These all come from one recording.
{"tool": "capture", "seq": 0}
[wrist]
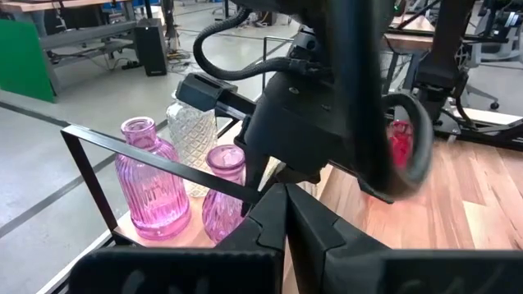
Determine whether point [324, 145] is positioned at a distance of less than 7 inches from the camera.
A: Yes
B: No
A
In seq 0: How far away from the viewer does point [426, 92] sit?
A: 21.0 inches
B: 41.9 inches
A
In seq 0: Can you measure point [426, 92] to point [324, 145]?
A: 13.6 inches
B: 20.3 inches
B
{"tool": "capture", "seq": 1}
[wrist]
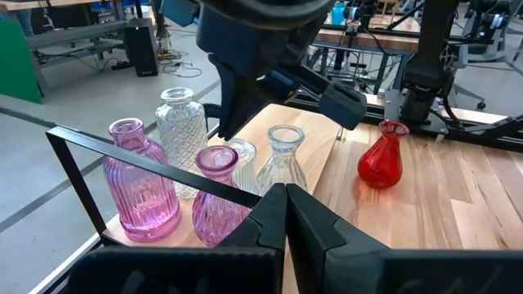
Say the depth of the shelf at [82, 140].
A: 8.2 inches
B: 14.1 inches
A
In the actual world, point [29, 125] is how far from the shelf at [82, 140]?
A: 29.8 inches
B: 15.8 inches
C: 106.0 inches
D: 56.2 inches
C
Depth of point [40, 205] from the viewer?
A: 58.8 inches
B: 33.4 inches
A
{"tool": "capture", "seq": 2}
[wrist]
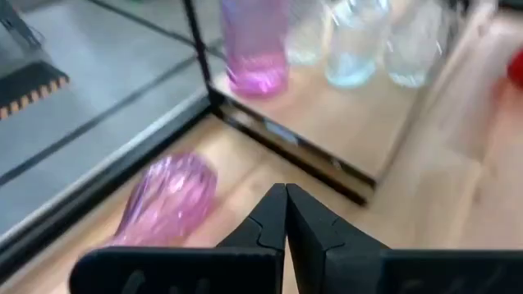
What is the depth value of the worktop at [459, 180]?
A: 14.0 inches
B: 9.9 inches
B
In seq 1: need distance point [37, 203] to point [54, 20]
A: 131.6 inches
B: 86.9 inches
B
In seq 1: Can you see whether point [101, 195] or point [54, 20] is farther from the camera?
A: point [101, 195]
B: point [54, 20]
B
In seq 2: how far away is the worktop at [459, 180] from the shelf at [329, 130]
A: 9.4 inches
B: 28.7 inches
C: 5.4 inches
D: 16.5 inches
C
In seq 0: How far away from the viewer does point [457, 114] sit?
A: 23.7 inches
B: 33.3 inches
A
